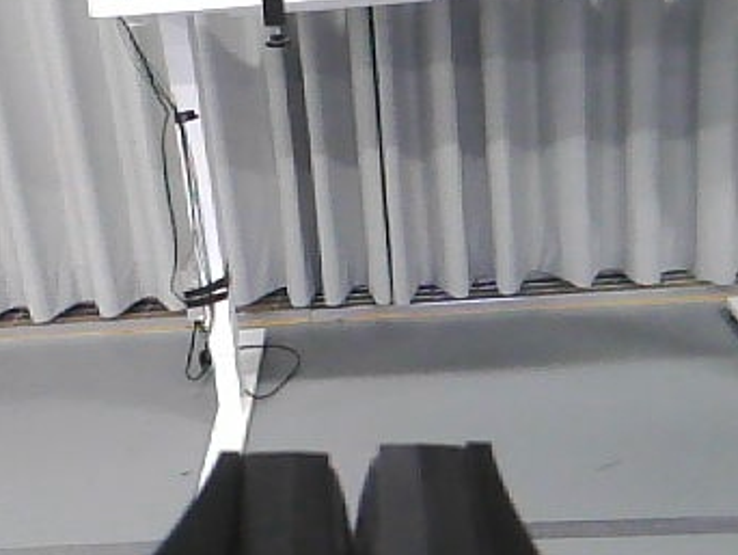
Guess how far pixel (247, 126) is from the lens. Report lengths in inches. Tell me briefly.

Pixel (247, 126) appears at a camera distance of 88.2 inches.

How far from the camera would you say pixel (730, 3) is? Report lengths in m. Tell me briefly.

Pixel (730, 3) has a depth from the camera of 2.110 meters.

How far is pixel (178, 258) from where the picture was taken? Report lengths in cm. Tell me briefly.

Pixel (178, 258) appears at a camera distance of 236.6 centimeters.

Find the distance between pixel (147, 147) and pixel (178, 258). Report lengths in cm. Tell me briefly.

The straight-line distance between pixel (147, 147) and pixel (178, 258) is 26.0 centimeters.

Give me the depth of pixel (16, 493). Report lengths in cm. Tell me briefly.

Seen from the camera, pixel (16, 493) lies at a depth of 180.1 centimeters.

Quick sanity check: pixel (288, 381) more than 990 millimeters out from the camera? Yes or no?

yes

